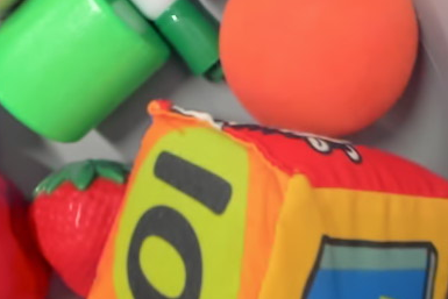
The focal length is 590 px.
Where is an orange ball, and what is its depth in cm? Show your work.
Position in the image: (318, 41)
Edges: (224, 18), (415, 52)
Apparent span = √((415 - 224)² + (52 - 18)²) = 194 px
Physical span ≈ 5.6 cm
Distance = focal length · physical span / apparent span = 590 · 5.6 / 194 = 17.0 cm
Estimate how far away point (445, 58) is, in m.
0.185
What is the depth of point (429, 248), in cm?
16.3
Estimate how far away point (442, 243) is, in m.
0.167
